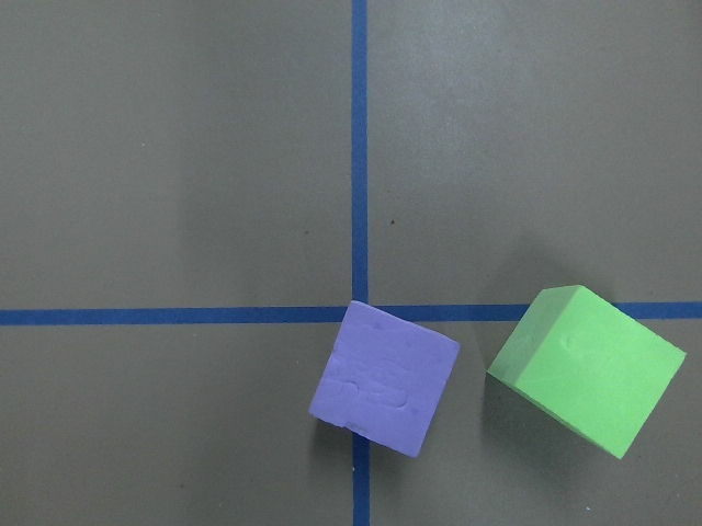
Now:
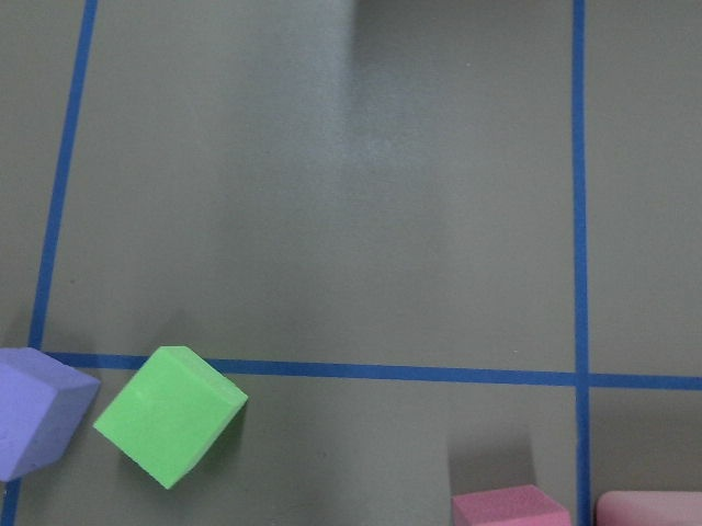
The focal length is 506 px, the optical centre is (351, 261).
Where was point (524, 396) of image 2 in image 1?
out of view
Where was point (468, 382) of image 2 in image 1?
out of view
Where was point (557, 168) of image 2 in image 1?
out of view
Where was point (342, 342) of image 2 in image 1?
out of view
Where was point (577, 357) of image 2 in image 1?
out of view
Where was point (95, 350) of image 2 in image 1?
[432, 301]
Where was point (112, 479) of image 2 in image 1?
[475, 450]
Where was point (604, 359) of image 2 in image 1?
out of view
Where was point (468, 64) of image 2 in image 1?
out of view
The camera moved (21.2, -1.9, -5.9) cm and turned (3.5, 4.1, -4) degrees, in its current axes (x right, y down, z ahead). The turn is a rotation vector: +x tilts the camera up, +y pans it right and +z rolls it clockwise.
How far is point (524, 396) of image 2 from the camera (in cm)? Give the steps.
Same point in image 1: out of view, so can't triangulate
Estimated depth ≈ 37.2 cm
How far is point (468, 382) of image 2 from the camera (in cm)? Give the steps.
Same point in image 1: out of view, so can't triangulate
Estimated depth ≈ 37.2 cm
